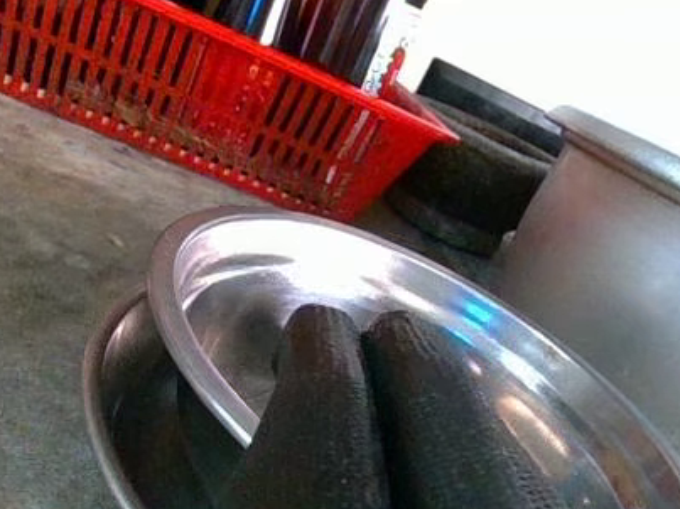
Comparing how far pixel (626, 295) and pixel (194, 231) are from the camera, the nearer is pixel (194, 231).
In this image, the depth of pixel (199, 118) is roughly 16 inches.
The direct distance between pixel (199, 118) and pixel (54, 385) works out to 9 inches.
Along the camera's viewing axis, pixel (54, 385) is 7 inches out.
The distance from the camera to pixel (471, 189) minus the distance to pixel (5, 36) comes out to 6 inches.
From the lens, pixel (655, 201) is about 12 inches away.
